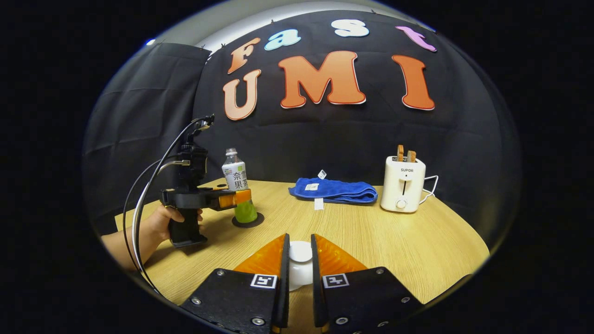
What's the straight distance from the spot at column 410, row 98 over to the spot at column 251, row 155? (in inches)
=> 31.3 in
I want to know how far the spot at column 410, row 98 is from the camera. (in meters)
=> 0.372 m
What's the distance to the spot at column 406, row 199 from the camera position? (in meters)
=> 0.313 m
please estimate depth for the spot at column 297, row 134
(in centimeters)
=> 62.1 cm
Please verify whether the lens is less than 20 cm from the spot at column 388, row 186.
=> No
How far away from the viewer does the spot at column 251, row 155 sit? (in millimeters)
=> 745 mm
